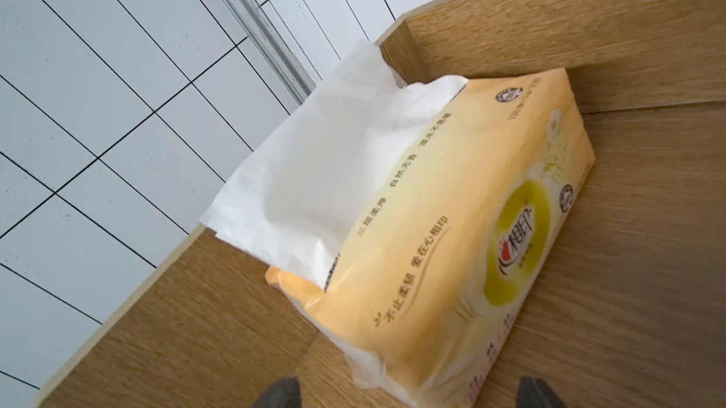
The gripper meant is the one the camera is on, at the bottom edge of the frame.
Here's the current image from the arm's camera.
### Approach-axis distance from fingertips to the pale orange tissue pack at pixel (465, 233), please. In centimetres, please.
Around 3.8 centimetres.

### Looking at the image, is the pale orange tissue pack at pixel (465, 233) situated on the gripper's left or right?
Right.

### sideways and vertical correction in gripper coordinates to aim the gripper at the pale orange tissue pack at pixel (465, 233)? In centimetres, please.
Right by 1.7 centimetres, then up by 2.4 centimetres.

